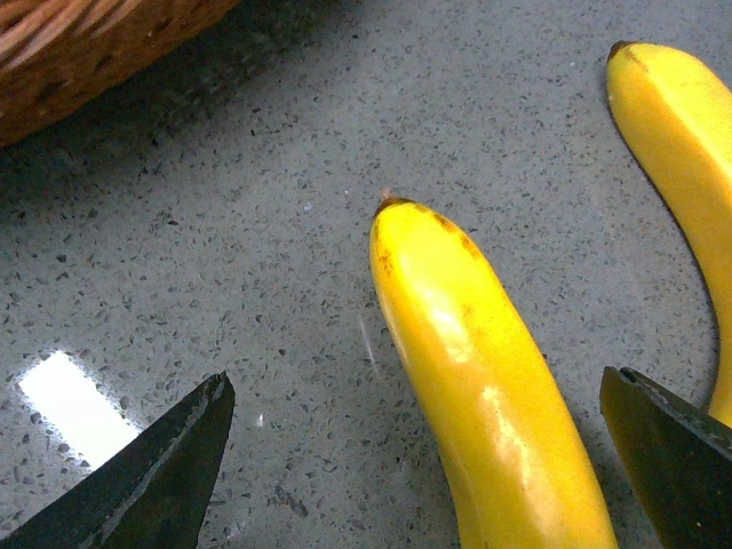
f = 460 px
By how much, and which way, is the banana near <524, 488> off to the side of the gripper? (Unit: centimeters) Answer in a sentence.
Answer:
The lateral shift required before the jaws line up with the banana near <524, 488> is 3.1 centimeters right.
The banana near <524, 488> relative to the end effector axis, up/down, as seen from the wrist camera? (Unit: centimeters) Answer in a sentence.
Answer:
To bring the jaws onto the banana near <524, 488> vertically in the wrist view, the gripper should travel 3.1 centimeters down.
4 centimeters forward along the gripper axis — would that still leave it short of the brown wicker basket near <66, 50>? (yes/no)
Answer:
Yes.
Need the left-right offset of the brown wicker basket near <66, 50> wrt the fingertips. (Unit: centimeters) Answer in a sentence.
Answer:
The off-center distance of the brown wicker basket near <66, 50> from the gripper centerline is 8.3 centimeters left.
